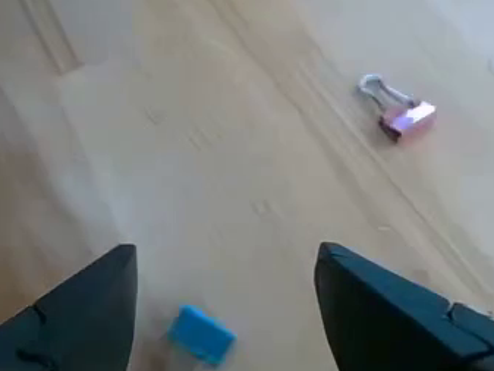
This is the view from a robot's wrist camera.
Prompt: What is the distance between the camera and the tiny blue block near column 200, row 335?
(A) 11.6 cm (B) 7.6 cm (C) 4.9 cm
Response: (A) 11.6 cm

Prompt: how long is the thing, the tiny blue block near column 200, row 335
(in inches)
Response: 0.6 in

